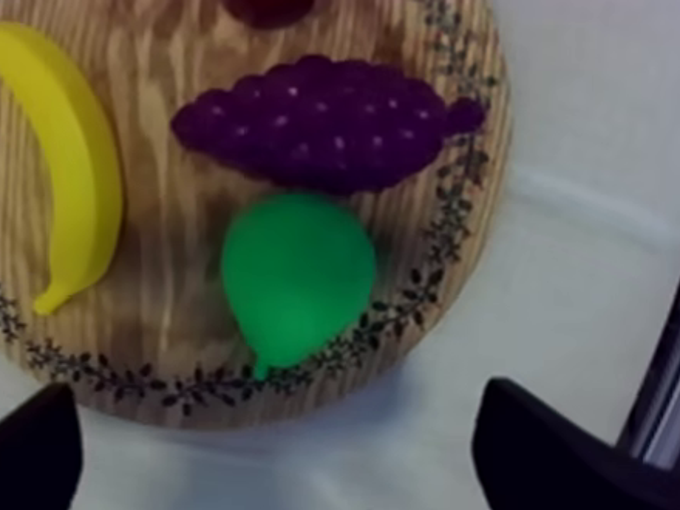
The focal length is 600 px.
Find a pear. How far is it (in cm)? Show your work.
Location: (294, 275)
Endpoints: (272, 195), (326, 345)
Size in the image = √((326 − 272)² + (345 − 195)²) = 159 px
Actual size ≈ 7.2 cm
Distance from the camera = focal length × actual size / size in the image = 600 × 7.2 / 159 = 27.2 cm
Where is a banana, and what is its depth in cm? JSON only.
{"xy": [68, 169], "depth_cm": 26.7}
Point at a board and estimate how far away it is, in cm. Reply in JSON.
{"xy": [149, 232], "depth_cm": 31.4}
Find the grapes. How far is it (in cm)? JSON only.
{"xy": [316, 121], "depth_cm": 23.7}
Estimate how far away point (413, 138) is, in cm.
23.8
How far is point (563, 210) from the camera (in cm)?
29.4
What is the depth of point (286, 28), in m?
0.283
